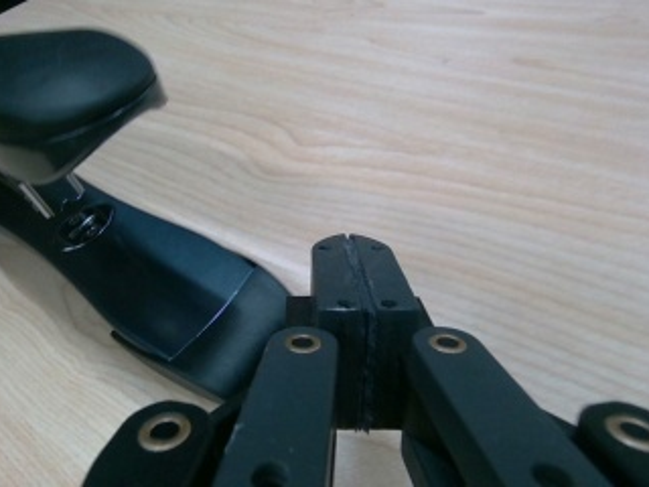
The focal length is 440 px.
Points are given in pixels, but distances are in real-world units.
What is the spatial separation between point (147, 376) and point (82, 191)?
82 mm

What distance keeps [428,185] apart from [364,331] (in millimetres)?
127

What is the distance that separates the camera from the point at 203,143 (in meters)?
0.240

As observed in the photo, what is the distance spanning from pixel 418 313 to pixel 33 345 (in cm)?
16.1

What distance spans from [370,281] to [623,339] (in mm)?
99

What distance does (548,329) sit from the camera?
14.1 centimetres

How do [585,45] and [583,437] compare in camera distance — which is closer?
[583,437]

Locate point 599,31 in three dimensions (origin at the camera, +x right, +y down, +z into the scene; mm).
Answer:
(154, -119, 251)

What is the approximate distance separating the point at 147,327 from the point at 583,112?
8.26 inches

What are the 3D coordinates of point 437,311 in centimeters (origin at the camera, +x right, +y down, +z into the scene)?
(3.8, 2.3, 15.1)

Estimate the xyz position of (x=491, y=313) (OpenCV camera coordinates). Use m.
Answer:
(0.055, 0.023, 0.148)

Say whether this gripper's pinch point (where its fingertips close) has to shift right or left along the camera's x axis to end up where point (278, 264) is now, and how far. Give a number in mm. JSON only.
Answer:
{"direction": "left", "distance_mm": 23}

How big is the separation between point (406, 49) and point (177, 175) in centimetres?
15.8

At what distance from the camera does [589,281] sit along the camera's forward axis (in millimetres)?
150

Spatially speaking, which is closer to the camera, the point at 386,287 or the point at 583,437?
the point at 583,437

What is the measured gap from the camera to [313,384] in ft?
0.197

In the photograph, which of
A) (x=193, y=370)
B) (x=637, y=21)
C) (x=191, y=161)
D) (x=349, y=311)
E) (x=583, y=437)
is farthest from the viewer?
(x=637, y=21)

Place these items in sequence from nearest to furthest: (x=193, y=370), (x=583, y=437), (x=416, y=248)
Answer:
(x=583, y=437) < (x=193, y=370) < (x=416, y=248)

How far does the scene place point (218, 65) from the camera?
0.981ft

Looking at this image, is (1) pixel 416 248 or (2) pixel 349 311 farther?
(1) pixel 416 248

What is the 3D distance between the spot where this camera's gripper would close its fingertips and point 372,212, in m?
0.077

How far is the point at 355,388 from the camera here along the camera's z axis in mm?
78

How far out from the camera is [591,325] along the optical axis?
0.459ft

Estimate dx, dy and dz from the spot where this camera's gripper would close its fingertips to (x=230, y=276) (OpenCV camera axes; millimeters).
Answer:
(-38, 5, 41)

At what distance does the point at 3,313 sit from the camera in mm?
180

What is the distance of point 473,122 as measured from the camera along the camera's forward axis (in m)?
0.215

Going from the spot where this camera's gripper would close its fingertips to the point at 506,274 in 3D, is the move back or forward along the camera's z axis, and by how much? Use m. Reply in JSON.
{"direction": "forward", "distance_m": 0.044}
